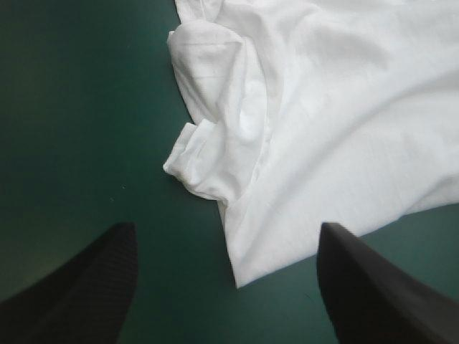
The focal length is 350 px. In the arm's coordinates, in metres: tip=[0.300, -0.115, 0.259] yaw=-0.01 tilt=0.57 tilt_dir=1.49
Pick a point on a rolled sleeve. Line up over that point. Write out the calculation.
Rolled sleeve: at (197, 160)
Spot straight below the gripper: (219, 237)
Offset right in the picture ≈ -0.018 m
Offset up in the picture ≈ 0.060 m
Picture right, in the arm's axes = (cos(yaw), sin(yaw)) = (cos(-0.01), sin(-0.01)) = (1.000, -0.010)
Picture up, in the arm's axes = (-sin(yaw), cos(yaw)) = (0.010, 1.000)
Move = offset right × picture right + offset up × picture up = -0.018 × (1.000, -0.010) + 0.060 × (0.010, 1.000) = (-0.017, 0.060) m
Goal = tip + move = (0.300, -0.115) + (-0.017, 0.060) = (0.283, -0.055) m
Length of the move = √((-0.017)² + 0.060²) = 0.062 m
Already lined up (within 0.02 m)? 0.062 ≥ 0.02, so no
